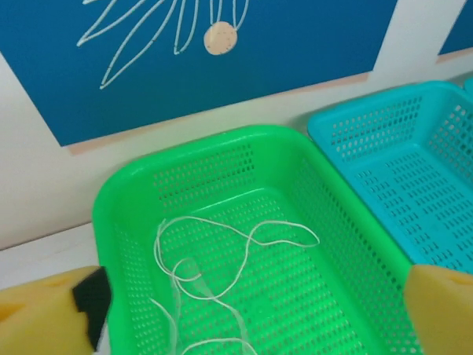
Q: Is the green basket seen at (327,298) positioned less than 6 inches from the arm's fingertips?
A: no
